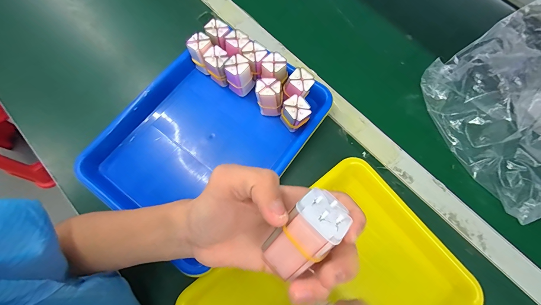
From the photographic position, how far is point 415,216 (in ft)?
1.228

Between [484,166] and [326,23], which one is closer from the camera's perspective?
[484,166]

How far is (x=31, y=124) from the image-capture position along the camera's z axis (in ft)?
2.305

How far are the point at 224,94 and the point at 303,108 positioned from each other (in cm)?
14.5

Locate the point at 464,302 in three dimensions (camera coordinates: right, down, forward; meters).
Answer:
(0.250, 0.192, 0.329)

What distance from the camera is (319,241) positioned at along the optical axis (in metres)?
0.155

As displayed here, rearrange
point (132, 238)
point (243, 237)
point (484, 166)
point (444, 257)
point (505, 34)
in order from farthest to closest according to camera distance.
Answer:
point (505, 34) > point (484, 166) > point (444, 257) > point (132, 238) > point (243, 237)

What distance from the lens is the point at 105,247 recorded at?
0.265 meters

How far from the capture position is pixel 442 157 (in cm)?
42.0

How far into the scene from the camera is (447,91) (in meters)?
0.407

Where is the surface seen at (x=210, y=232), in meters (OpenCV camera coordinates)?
(-0.044, 0.059, 0.189)

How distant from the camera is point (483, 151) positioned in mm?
399

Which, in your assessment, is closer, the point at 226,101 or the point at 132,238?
the point at 132,238

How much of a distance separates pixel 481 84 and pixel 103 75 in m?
0.833

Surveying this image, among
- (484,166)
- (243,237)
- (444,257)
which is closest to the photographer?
(243,237)

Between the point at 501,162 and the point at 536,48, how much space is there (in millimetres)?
275

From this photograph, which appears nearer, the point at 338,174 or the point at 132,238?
the point at 132,238

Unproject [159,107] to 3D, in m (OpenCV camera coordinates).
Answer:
(-0.184, -0.073, 0.421)

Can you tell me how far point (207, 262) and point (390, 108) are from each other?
0.397m

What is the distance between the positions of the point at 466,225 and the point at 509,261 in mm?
72

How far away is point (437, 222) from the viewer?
38.8 cm

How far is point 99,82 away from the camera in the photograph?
695 mm

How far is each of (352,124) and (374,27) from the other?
0.208 metres
